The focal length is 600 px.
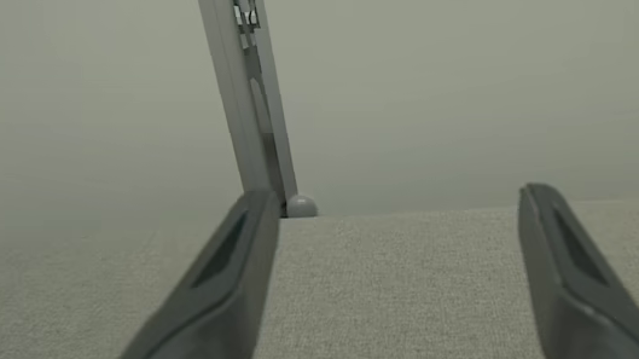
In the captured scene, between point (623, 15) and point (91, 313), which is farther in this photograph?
point (623, 15)

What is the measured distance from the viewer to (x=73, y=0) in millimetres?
725

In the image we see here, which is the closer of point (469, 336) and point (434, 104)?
point (469, 336)

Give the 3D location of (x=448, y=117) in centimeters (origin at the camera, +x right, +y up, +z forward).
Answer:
(15.5, 7.5, 70.9)

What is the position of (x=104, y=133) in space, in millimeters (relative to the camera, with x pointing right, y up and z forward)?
(-274, 60, 801)

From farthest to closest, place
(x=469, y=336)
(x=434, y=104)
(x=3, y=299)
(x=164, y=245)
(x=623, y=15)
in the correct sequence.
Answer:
(x=434, y=104), (x=623, y=15), (x=164, y=245), (x=3, y=299), (x=469, y=336)

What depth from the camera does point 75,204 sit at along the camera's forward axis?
86.1 cm

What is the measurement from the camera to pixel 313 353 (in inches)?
13.01

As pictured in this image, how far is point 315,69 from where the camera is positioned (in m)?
0.719

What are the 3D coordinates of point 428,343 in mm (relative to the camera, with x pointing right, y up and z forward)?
(59, -89, 323)

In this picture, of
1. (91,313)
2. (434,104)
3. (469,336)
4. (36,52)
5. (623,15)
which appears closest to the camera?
(469,336)

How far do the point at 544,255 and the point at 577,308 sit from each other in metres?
0.013

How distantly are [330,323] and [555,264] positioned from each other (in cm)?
27.7

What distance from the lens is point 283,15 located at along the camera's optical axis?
0.695 m

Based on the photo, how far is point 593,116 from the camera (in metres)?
0.667

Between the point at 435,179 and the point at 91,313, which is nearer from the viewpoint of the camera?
the point at 91,313

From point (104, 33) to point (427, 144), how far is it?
0.408m

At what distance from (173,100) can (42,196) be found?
0.251m

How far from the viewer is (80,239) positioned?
52.1 cm

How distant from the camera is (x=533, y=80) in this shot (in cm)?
66.5

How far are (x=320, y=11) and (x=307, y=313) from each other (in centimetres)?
42.2

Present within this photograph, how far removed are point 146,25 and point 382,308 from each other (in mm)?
509

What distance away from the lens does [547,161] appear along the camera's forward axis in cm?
70.6
